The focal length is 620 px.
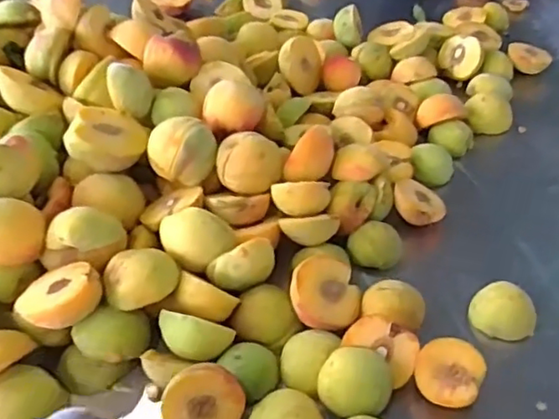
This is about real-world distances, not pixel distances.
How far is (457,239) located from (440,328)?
0.426 feet

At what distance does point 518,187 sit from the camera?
68.5cm

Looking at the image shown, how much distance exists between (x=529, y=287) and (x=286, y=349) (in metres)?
0.250

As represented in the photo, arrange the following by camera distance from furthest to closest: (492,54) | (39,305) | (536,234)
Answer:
(492,54) > (536,234) > (39,305)

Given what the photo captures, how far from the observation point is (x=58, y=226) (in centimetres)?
56.7

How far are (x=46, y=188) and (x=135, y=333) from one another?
196 millimetres

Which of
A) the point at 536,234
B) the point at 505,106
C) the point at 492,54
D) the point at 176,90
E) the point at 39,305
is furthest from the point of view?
the point at 492,54

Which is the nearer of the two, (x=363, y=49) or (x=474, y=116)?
(x=474, y=116)

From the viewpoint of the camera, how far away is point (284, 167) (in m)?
0.631

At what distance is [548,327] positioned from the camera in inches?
21.43

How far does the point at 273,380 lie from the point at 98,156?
0.264m

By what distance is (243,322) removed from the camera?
0.551 m

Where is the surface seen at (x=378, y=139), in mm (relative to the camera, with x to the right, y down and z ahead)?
(117, -82, 717)

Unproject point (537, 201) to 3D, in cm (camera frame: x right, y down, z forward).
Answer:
(29.0, -1.0, 65.9)

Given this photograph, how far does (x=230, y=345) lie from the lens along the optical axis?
537 mm

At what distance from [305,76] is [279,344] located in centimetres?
41.7

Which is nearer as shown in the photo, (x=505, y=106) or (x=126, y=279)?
(x=126, y=279)

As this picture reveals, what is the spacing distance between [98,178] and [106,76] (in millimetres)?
109

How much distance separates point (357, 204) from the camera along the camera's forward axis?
62.7cm

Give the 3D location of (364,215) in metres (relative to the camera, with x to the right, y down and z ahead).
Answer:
(0.087, 0.006, 0.623)

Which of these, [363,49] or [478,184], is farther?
[363,49]

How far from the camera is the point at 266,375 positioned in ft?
1.702

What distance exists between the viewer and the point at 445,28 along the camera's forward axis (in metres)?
0.939
